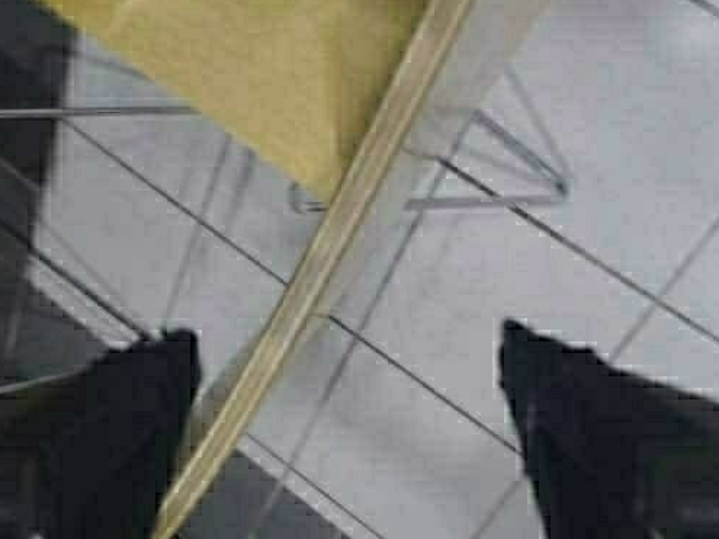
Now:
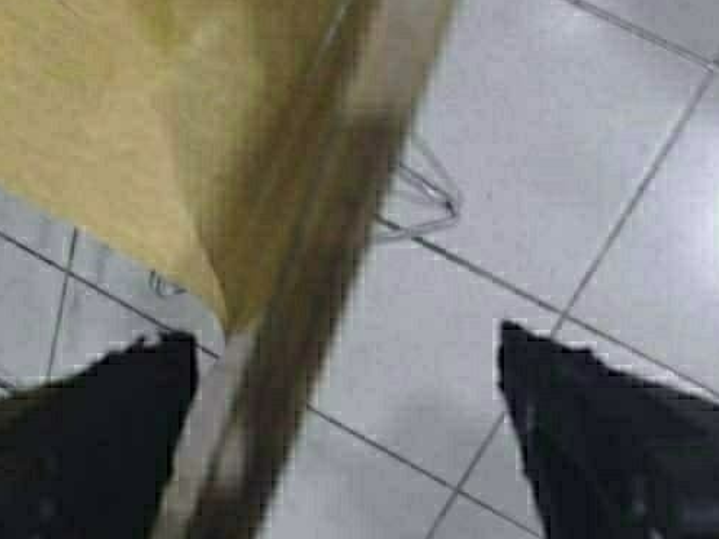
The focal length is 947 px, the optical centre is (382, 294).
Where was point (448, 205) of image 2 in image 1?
[559, 185]
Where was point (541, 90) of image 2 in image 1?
[660, 85]
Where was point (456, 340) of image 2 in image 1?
[551, 316]
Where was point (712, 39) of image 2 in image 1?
out of view
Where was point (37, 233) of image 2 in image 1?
[180, 175]
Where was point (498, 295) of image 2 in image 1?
[594, 275]
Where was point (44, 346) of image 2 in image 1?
[167, 286]
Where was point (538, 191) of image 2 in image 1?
[646, 179]
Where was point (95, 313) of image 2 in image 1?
[218, 259]
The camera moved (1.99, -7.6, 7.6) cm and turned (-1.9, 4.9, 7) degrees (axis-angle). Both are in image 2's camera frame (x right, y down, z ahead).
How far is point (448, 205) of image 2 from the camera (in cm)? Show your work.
Same point in image 1: (559, 185)
Lens distortion: small
Without the rotation = (559, 185) rotated by (1.9, -4.9, -7) degrees = (461, 139)
Disparity in y = 139 - 205 = -66 px
Pixels from centre = 139 - 294 = -155 px
Depth = (focal length × move down - pixels from centre × move ahead) / disparity = (947 × (-7.6) - (-155) × 7.6) / (-66) = (-7197.2 - (-1178)) / (-66) = -6019.2 / (-66) = 91.2 cm
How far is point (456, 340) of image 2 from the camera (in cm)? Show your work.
Same point in image 1: (551, 316)
Lens distortion: small
Without the rotation = (551, 316) rotated by (1.9, -4.9, -7) degrees = (468, 269)
Disparity in y = 269 - 340 = -71 px
Pixels from centre = 269 - 294 = -25 px
Depth = (focal length × move down - pixels from centre × move ahead) / disparity = (947 × (-7.6) - (-25) × 7.6) / (-71) = (-7197.2 - (-190)) / (-71) = -7007.2 / (-71) = 98.7 cm
